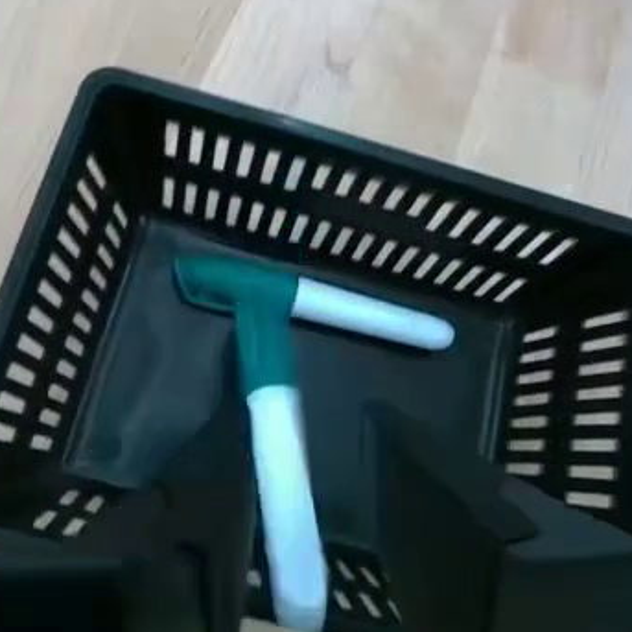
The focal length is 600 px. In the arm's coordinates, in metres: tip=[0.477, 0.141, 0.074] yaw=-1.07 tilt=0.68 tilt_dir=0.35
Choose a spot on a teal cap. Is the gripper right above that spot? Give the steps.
Teal cap: at (264, 347)
Where the gripper would land: (271, 440)
Gap right in the image ≈ 0.001 m
Gap up in the image ≈ 0.027 m
Image right, in the arm's axes = (cos(yaw), sin(yaw)) = (cos(-1.07), sin(-1.07)) = (0.480, -0.877)
Image up, in the arm's axes = (-sin(yaw), cos(yaw)) = (0.877, 0.480)
Move = gap right * image right + gap up * image up = 0.001 * (0.480, -0.877) + 0.027 * (0.877, 0.480) = (0.024, 0.012) m
Target = tip + move = (0.477, 0.141) + (0.024, 0.012) = (0.501, 0.153) m
Distance to move = sqrt(0.024^2 + 0.012^2) = 0.027 m
Lined up (within 0.02 m)? 0.027 >= 0.02, so no
